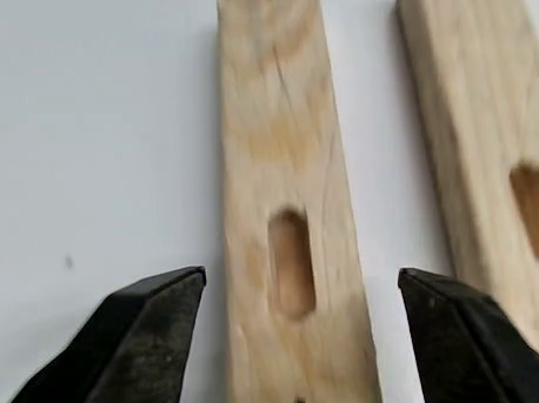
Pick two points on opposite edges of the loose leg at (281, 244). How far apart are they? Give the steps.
Actual size ≈ 3.6 cm
Edges: (224, 253), (356, 233)
Size in the image = √((356 − 224)² + (253 − 233)²) = 134 px
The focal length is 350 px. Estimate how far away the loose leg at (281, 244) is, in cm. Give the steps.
Depth = focal length × actual size ÷ size in the image = 350 × 3.6 ÷ 134 = 9.4 cm
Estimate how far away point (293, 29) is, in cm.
11.8
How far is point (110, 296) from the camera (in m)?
0.071
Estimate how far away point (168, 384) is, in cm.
7.7
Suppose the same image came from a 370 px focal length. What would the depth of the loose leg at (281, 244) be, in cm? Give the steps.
Depth = focal length × actual size ÷ size in the image = 370 × 3.6 ÷ 134 = 9.9 cm
